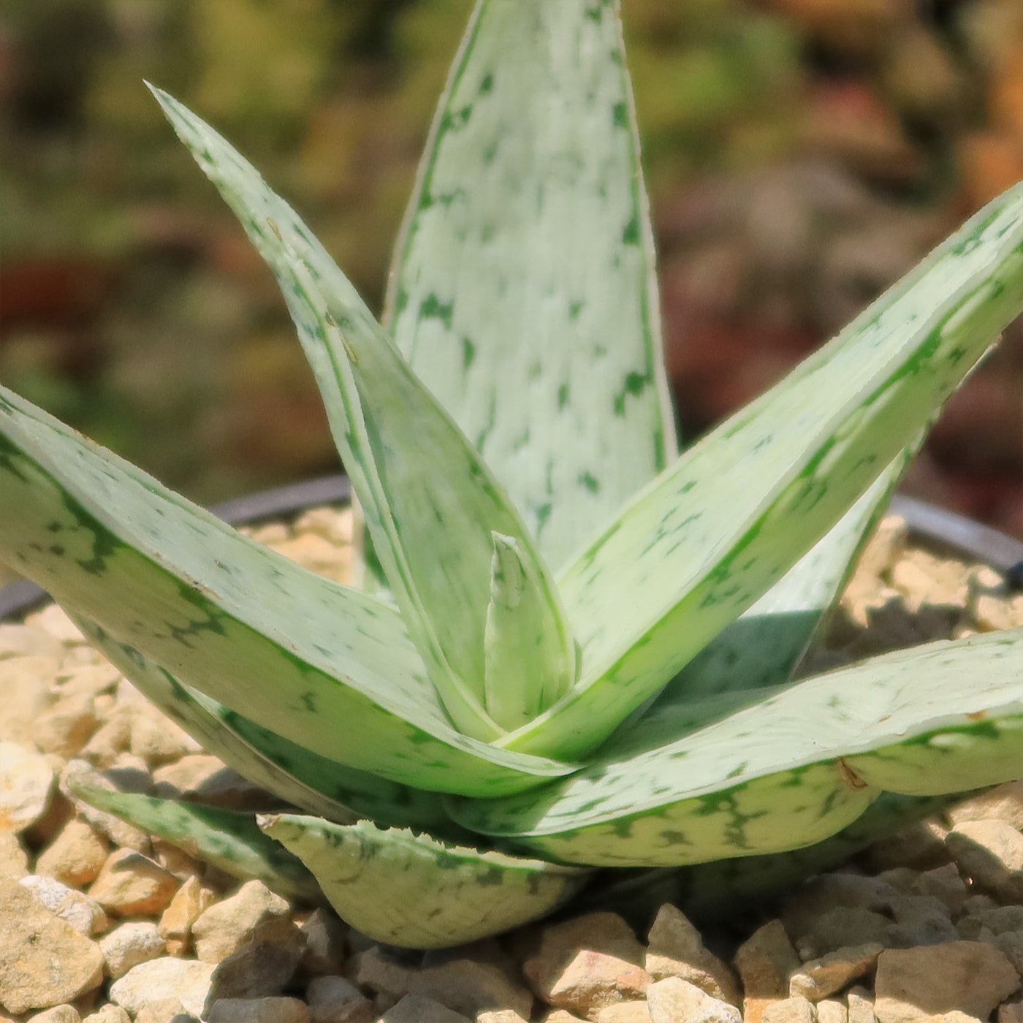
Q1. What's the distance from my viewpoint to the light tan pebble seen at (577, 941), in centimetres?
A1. The light tan pebble seen at (577, 941) appears at a camera distance of 23.1 cm.

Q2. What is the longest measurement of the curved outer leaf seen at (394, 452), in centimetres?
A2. In the real world, the longest dimension of the curved outer leaf seen at (394, 452) is about 8.3 cm.

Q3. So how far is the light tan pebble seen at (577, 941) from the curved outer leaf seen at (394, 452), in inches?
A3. The segment joining the light tan pebble seen at (577, 941) and the curved outer leaf seen at (394, 452) has a length of 2.4 in.

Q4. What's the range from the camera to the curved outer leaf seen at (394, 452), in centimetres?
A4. The curved outer leaf seen at (394, 452) sits 23.0 cm from the camera.

